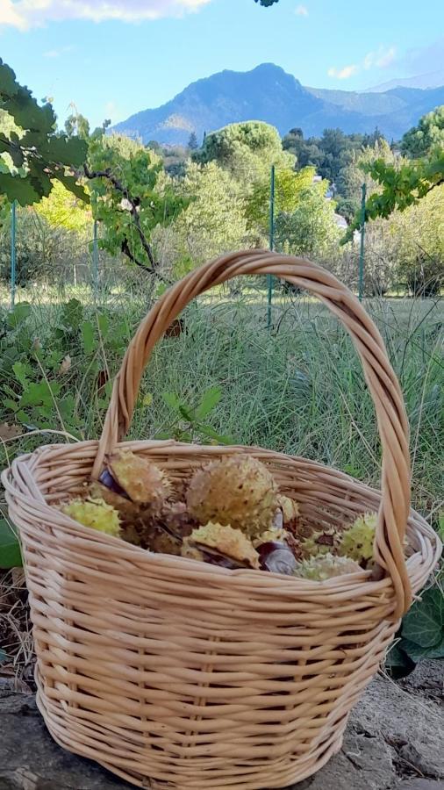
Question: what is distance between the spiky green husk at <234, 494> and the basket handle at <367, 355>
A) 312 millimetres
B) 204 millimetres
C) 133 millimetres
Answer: C

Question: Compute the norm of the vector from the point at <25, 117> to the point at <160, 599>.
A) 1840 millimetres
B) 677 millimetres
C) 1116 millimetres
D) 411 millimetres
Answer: D

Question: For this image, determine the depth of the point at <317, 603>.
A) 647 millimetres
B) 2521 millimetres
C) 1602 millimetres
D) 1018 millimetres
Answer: A

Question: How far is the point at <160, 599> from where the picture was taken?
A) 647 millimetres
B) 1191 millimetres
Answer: A

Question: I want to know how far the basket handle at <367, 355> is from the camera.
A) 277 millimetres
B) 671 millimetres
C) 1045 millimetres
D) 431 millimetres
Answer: B

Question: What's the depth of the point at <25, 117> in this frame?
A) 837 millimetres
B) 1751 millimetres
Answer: A

